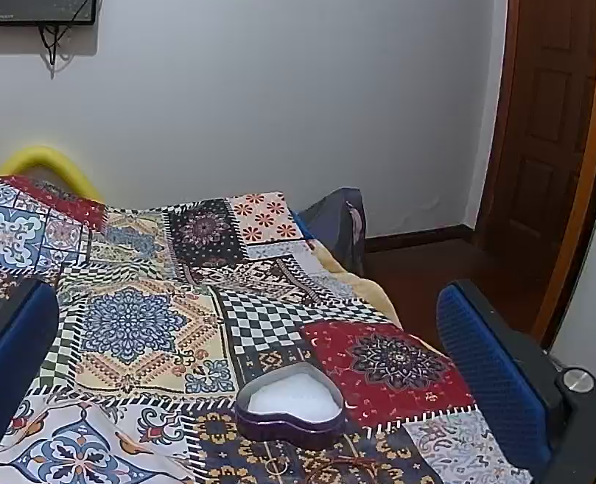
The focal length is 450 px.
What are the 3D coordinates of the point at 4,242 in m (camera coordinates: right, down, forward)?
(-0.480, 0.021, 0.638)

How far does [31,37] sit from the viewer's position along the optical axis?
46.83 inches

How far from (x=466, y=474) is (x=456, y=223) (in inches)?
86.94

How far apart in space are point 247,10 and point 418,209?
128.2cm

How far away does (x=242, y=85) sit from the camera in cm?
157.6

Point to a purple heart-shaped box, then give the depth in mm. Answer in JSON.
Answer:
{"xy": [289, 410], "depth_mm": 406}

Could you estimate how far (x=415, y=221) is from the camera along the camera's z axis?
7.395ft

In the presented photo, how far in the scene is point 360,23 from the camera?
166.9cm

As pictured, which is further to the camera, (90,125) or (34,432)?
(90,125)

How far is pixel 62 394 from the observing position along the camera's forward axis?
0.367 metres

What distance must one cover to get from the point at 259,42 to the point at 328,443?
147.4cm

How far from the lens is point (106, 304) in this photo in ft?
1.729

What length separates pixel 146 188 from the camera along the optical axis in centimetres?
159.4

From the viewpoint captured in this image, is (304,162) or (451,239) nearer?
(304,162)

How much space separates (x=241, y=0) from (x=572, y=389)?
1642 mm

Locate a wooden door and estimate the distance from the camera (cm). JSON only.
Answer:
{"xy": [551, 91], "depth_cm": 176.1}

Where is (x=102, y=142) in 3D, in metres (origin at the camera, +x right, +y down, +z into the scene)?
(-0.681, -0.333, 1.450)

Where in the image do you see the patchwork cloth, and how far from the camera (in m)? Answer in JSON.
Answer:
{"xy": [128, 334], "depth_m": 0.490}

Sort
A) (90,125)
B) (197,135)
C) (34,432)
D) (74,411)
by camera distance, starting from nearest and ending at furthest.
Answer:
(34,432) < (74,411) < (90,125) < (197,135)

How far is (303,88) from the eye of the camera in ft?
5.529
